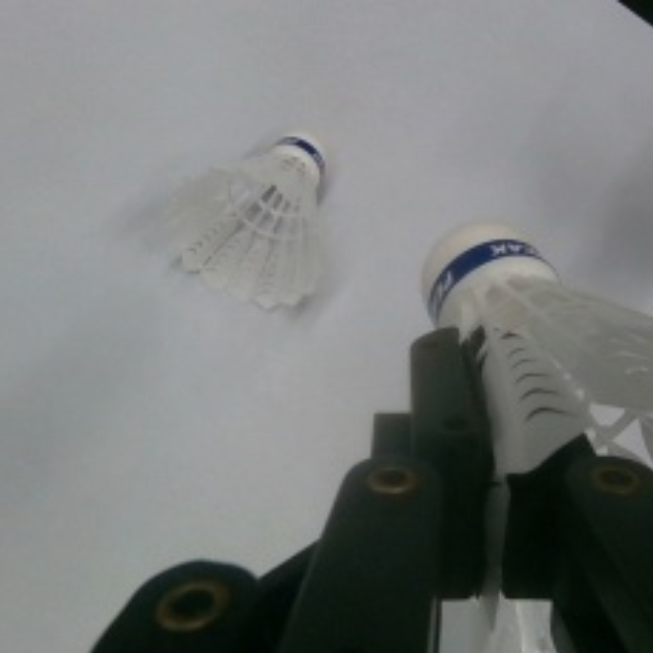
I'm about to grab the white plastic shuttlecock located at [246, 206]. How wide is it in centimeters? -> 6.3 cm or so.
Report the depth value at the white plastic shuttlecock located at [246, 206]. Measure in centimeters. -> It's roughly 27.6 cm from the lens.
